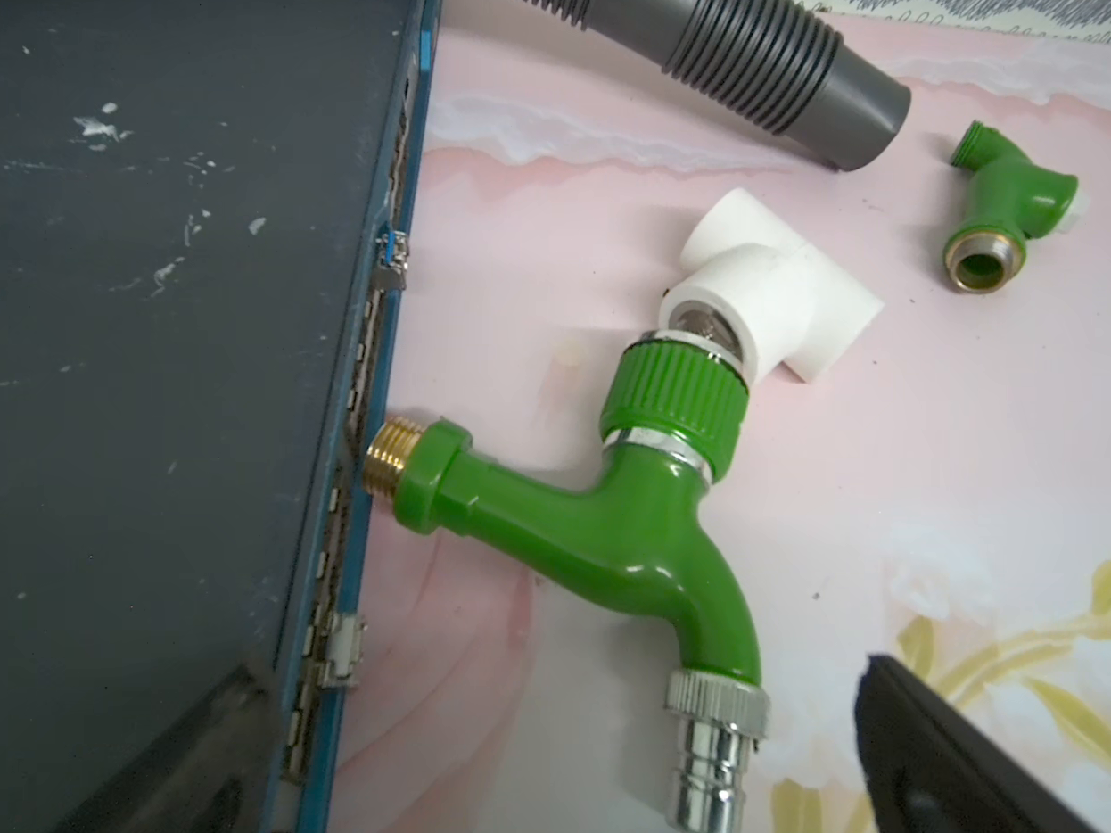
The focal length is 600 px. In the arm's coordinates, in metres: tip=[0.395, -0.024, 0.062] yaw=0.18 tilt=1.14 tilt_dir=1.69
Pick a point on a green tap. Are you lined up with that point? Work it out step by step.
Green tap: pixel (617, 541)
Where the gripper would land if it went straight down: (539, 747)
Offset right in the image ~ 0.016 m
Offset up in the image ~ 0.038 m
Image right, in the arm's axes = (cos(yaw), sin(yaw)) = (cos(0.18), sin(0.18)) = (0.984, 0.179)
Image up, in the arm's axes = (-sin(yaw), cos(yaw)) = (-0.179, 0.984)
Move = offset right * image right + offset up * image up = 0.016 * (0.984, 0.179) + 0.038 * (-0.179, 0.984) = (0.009, 0.040) m
Target = tip + move = (0.395, -0.024) + (0.009, 0.040) = (0.404, 0.016) m
Distance to move = sqrt(0.009**2 + 0.040**2) = 0.041 m
Lined up (within 0.02 m)? 0.041 >= 0.02, so no
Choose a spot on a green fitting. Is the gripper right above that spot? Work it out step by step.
Green fitting: pixel (1021, 196)
Where the gripper would land if it went straight down: (539, 747)
Offset right in the image ~ 0.200 m
Offset up in the image ~ 0.187 m
Image right, in the arm's axes = (cos(yaw), sin(yaw)) = (cos(0.18), sin(0.18)) = (0.984, 0.179)
Image up, in the arm's axes = (-sin(yaw), cos(yaw)) = (-0.179, 0.984)
Move = offset right * image right + offset up * image up = 0.200 * (0.984, 0.179) + 0.187 * (-0.179, 0.984) = (0.163, 0.220) m
Target = tip + move = (0.395, -0.024) + (0.163, 0.220) = (0.558, 0.196) m
Distance to move = sqrt(0.163**2 + 0.220**2) = 0.274 m
Lined up (within 0.02 m)? 0.274 >= 0.02, so no
